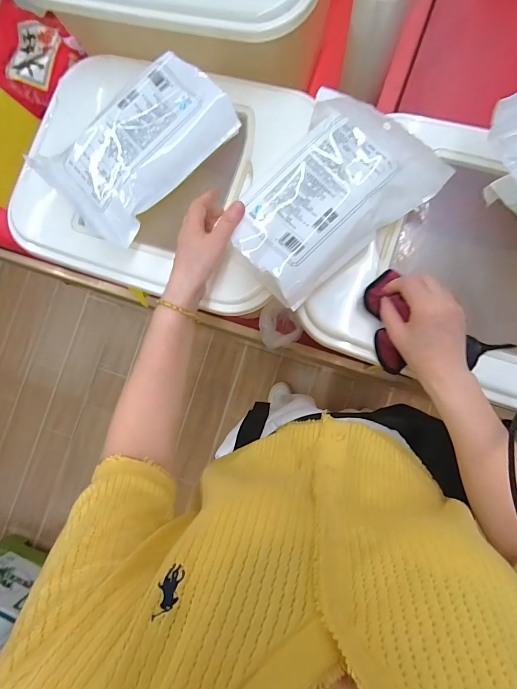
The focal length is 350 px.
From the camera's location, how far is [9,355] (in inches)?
61.68

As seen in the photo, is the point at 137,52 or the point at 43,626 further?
the point at 137,52

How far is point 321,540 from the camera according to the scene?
241 mm

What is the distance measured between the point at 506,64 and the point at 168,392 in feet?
2.29

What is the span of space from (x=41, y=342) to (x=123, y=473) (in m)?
1.49

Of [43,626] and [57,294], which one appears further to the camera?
[57,294]

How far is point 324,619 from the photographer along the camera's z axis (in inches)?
7.65

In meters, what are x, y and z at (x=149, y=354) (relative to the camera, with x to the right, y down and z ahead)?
(-0.119, 0.011, 0.381)

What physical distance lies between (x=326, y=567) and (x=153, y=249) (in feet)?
1.47

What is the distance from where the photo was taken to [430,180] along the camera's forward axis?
0.42 metres

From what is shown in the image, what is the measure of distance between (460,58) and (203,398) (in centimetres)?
127.5

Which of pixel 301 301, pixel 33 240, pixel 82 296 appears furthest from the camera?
pixel 82 296

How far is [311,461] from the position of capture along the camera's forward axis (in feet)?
1.16

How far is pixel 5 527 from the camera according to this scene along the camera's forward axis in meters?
1.54

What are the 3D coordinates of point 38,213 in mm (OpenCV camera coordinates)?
(-326, -194, 516)

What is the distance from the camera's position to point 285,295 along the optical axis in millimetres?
409

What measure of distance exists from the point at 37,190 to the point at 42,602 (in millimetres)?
499

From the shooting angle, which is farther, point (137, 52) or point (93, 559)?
point (137, 52)

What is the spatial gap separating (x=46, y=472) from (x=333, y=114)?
173.5cm

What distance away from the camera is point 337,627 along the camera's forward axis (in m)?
0.19

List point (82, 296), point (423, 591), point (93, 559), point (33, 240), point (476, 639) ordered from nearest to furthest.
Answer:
1. point (476, 639)
2. point (423, 591)
3. point (93, 559)
4. point (33, 240)
5. point (82, 296)

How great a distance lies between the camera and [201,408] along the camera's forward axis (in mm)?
1464

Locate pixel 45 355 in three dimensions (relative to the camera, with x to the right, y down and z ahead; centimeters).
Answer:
(-95.3, 4.8, 156.2)
